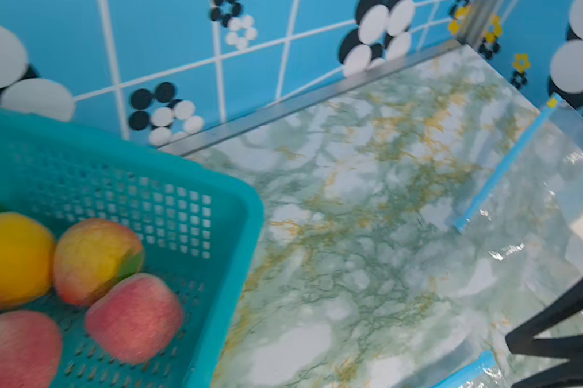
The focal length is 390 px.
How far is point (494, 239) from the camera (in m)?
0.49
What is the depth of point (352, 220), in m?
0.46
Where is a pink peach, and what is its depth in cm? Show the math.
Pixel: (135, 320)
Edges: (110, 291), (163, 348)
Size in the image = √((163 − 110)² + (348 − 291)²) = 78 px
True size ≈ 5.8 cm
Depth = focal length × true size / size in the image = 390 × 5.8 / 78 = 29.0 cm
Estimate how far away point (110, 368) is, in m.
0.33
